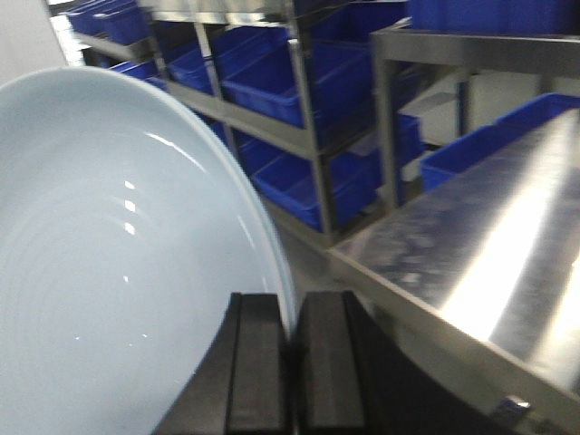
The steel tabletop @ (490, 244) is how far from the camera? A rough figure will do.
In this image, the depth of the steel tabletop @ (490, 244) is roughly 45 centimeters.

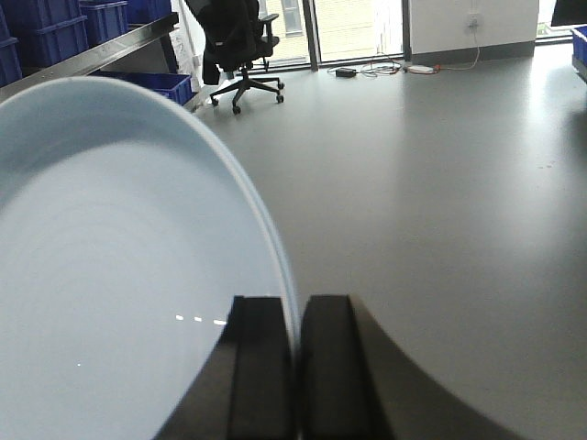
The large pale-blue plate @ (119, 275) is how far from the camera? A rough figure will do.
In this image, the depth of the large pale-blue plate @ (119, 275) is roughly 20 centimeters.

